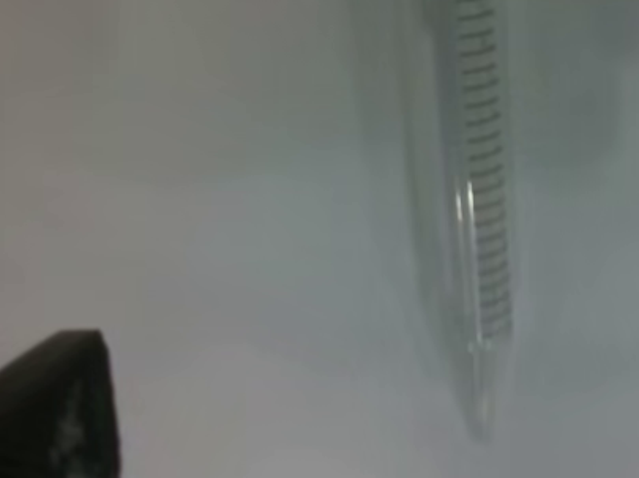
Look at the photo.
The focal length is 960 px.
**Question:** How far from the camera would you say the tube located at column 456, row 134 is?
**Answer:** The tube located at column 456, row 134 sits about 7.6 in away.

